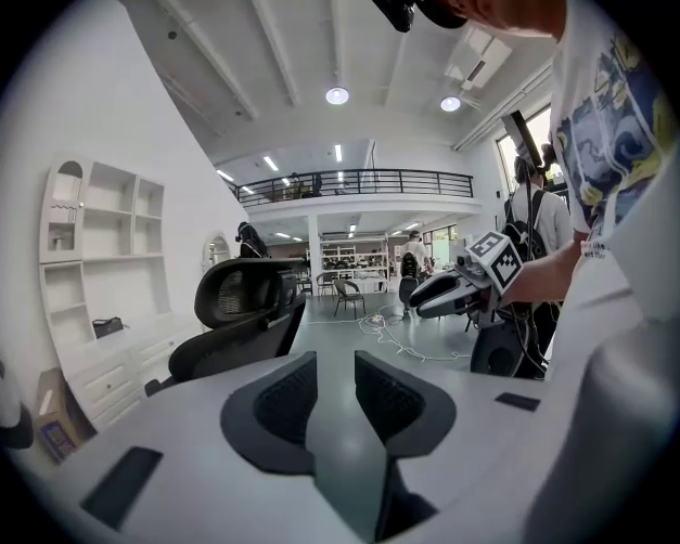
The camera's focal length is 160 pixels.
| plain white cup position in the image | No plain white cup in view. |
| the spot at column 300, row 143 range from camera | 455 cm. |
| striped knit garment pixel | Not in this picture. |
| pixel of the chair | column 239, row 310 |
